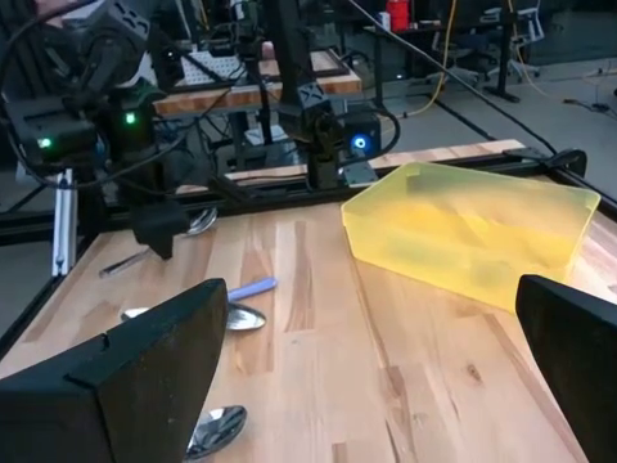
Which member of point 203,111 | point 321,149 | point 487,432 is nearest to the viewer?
point 487,432

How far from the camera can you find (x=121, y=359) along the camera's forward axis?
0.224 feet

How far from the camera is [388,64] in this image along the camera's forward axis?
4.729 metres

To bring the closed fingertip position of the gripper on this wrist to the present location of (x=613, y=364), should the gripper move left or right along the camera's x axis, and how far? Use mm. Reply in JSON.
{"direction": "right", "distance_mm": 35}

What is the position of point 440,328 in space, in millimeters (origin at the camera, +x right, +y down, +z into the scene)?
(128, 94, 398)

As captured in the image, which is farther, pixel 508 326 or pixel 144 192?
pixel 144 192

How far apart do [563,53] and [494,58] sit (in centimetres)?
105.3

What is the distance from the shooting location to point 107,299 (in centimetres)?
51.6

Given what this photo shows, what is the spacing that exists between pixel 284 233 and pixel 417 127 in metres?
3.256

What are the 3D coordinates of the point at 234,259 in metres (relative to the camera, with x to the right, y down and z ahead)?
(-0.095, 0.036, 0.560)

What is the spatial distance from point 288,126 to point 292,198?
114 mm

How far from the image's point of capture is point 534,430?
0.294 meters

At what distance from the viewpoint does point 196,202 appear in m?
0.697

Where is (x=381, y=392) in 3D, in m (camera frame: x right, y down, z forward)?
(0.060, 0.134, 0.344)

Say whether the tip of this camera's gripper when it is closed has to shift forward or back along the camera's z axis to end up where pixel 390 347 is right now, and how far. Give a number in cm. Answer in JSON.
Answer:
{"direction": "forward", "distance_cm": 27.8}

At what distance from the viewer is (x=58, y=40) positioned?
0.548m

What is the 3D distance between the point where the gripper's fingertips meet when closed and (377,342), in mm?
303

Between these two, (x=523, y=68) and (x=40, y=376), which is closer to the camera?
(x=40, y=376)

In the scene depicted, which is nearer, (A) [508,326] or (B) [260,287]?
(A) [508,326]

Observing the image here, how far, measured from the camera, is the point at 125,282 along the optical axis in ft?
1.779

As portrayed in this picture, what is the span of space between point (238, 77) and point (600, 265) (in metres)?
1.534

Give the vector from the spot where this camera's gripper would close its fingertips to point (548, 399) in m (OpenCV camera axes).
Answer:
(0.168, 0.114, 0.206)

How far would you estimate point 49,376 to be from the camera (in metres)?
0.063

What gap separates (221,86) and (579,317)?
177.0 centimetres

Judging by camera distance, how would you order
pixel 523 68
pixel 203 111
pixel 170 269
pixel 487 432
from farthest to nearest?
pixel 523 68 → pixel 203 111 → pixel 170 269 → pixel 487 432

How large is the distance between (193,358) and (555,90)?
17.186 ft

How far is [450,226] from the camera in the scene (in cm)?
56.3
